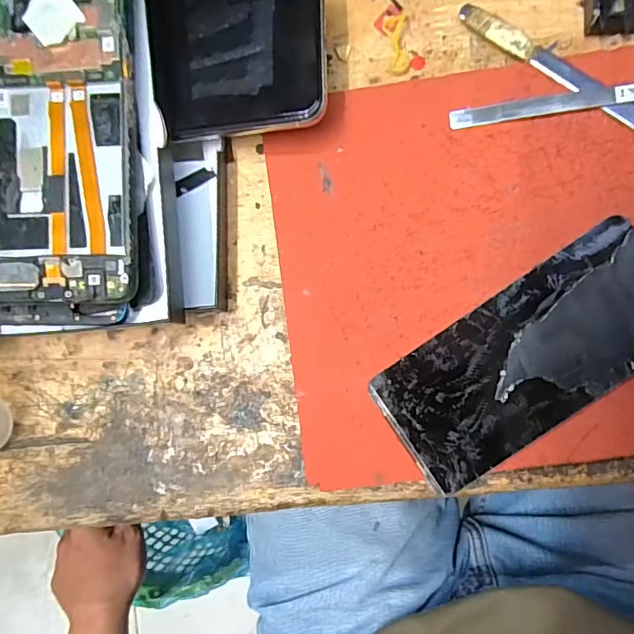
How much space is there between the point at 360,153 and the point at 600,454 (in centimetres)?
19.6

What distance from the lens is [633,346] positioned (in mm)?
228

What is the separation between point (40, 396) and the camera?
28.3 centimetres

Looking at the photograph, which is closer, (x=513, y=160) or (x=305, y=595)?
(x=513, y=160)

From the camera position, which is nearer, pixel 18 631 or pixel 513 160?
pixel 513 160

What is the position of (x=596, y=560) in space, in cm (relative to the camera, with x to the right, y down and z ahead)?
(22.8, 19.8, 36.5)

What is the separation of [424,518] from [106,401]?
0.26 metres

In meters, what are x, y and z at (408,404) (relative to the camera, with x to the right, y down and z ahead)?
(0.047, 0.045, 0.244)

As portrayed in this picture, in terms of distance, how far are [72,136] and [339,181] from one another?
0.13 metres

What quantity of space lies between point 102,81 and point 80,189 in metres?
0.05

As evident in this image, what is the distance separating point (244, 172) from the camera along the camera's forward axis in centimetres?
27.7

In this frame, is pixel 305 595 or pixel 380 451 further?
pixel 305 595

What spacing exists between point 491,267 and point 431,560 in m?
0.26

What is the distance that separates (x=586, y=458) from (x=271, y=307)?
7.05 inches

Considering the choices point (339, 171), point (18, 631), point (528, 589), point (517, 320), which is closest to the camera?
point (517, 320)

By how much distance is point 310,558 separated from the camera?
358 mm

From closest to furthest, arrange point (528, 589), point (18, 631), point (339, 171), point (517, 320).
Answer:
point (517, 320) < point (339, 171) < point (528, 589) < point (18, 631)

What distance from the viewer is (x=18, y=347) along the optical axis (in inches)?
11.30

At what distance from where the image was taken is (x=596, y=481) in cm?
23.1

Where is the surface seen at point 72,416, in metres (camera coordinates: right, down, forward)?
(-0.130, 0.055, 0.280)

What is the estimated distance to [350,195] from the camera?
262mm

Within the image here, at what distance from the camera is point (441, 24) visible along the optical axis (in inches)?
10.54

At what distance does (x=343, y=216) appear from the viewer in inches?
10.29
